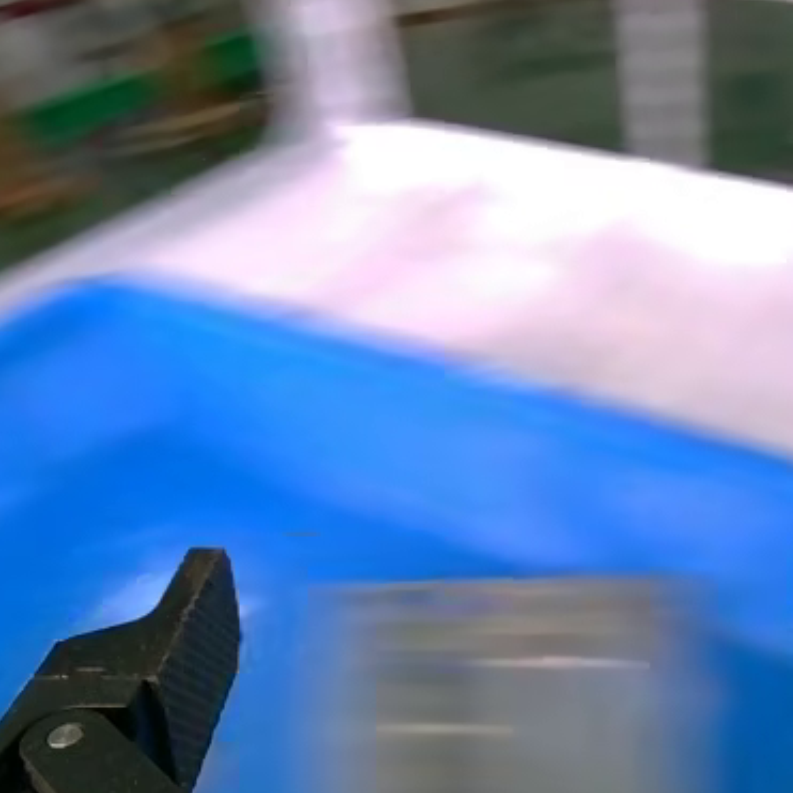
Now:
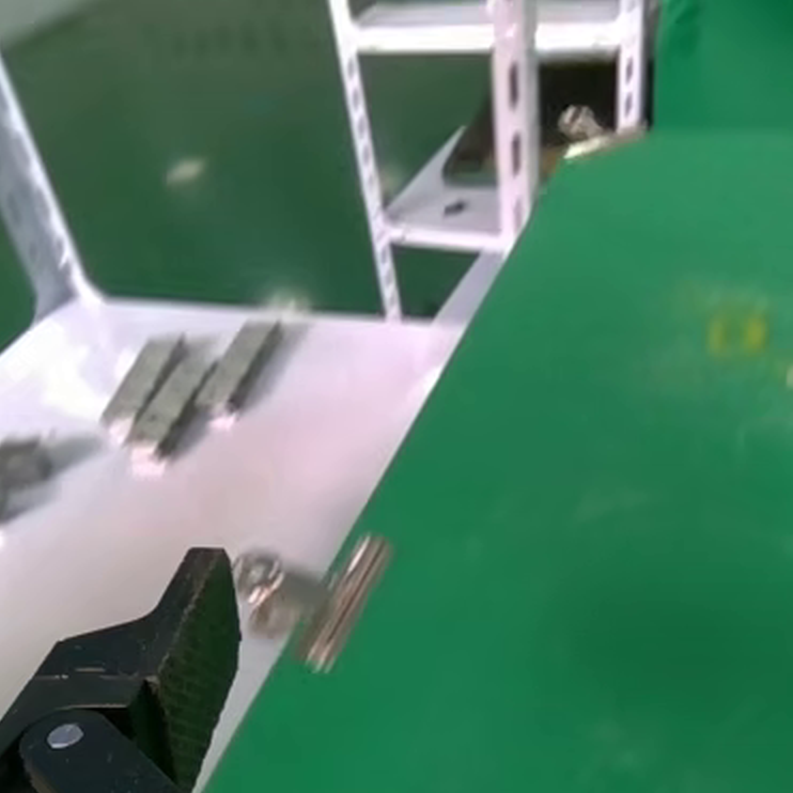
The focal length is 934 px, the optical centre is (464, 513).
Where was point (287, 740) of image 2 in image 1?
out of view
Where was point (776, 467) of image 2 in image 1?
out of view
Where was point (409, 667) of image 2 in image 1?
out of view
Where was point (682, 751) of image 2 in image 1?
out of view
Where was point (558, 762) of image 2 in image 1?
out of view
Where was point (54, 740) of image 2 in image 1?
on the gripper
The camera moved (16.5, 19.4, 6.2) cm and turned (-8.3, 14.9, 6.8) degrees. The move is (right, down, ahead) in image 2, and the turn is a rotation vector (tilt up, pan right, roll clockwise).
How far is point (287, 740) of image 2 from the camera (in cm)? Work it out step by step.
Same point in image 1: out of view, so can't triangulate
Estimated depth ~ 36.8 cm
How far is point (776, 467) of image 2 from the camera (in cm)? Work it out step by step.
Same point in image 1: out of view, so can't triangulate
Estimated depth ~ 46.3 cm
